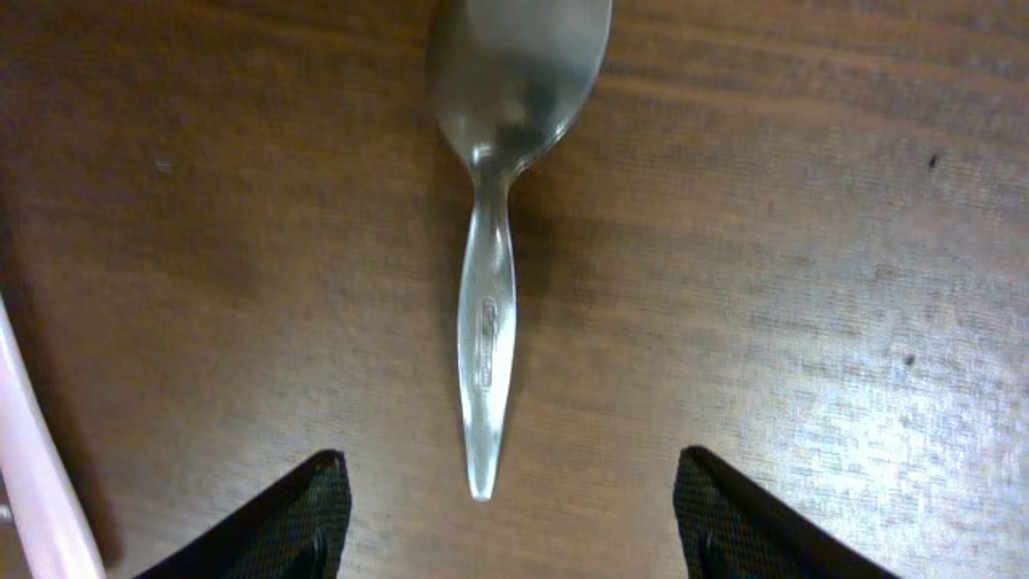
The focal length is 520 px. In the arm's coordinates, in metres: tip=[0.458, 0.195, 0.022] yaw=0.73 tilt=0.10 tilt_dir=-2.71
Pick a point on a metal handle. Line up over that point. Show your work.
Metal handle: pixel (487, 279)
Where the gripper would land: (525, 387)
Gap right in the image ≈ -0.007 m
Gap up in the image ≈ 0.029 m
Image right, in the arm's axes = (cos(yaw), sin(yaw)) = (cos(0.73), sin(0.73)) = (0.745, 0.667)
Image up, in the arm's axes = (-sin(yaw), cos(yaw)) = (-0.667, 0.745)
Move = gap right * image right + gap up * image up = -0.007 * (0.745, 0.667) + 0.029 * (-0.667, 0.745) = (-0.025, 0.017) m
Goal = tip + move = (0.458, 0.195) + (-0.025, 0.017) = (0.433, 0.212) m
Distance to move = sqrt((-0.025)^2 + 0.017^2) = 0.030 m
Lined up before moving (within 0.02 m)? 0.030 >= 0.02, so no
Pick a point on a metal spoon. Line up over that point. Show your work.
Metal spoon: pixel (516, 49)
Where the gripper would land: (525, 387)
Gap right in the image ≈ -0.001 m
Gap up in the image ≈ 0.071 m
Image right, in the arm's axes = (cos(yaw), sin(yaw)) = (cos(0.73), sin(0.73)) = (0.745, 0.667)
Image up, in the arm's axes = (-sin(yaw), cos(yaw)) = (-0.667, 0.745)
Move = gap right * image right + gap up * image up = -0.001 * (0.745, 0.667) + 0.071 * (-0.667, 0.745) = (-0.048, 0.052) m
Goal = tip + move = (0.458, 0.195) + (-0.048, 0.052) = (0.410, 0.247) m
Distance to move = sqrt((-0.048)^2 + 0.052^2) = 0.071 m
Lined up before moving (within 0.02 m)? 0.071 >= 0.02, so no
